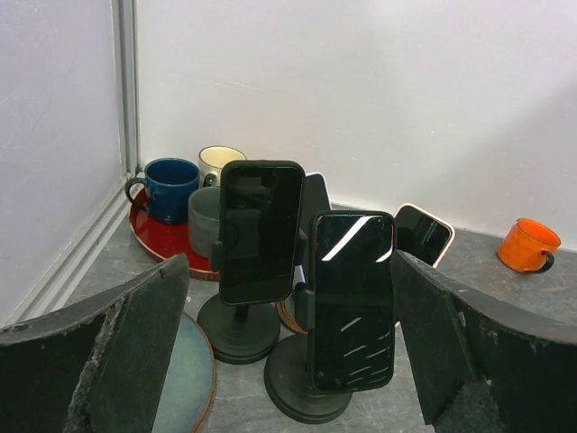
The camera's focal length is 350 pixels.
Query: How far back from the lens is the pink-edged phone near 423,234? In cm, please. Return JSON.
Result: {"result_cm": 43.3}
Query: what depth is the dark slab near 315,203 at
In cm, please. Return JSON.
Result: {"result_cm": 47.0}
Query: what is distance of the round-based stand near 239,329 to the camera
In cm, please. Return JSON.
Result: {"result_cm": 45.4}
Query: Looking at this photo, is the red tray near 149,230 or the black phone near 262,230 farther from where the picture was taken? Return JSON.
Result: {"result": "red tray"}
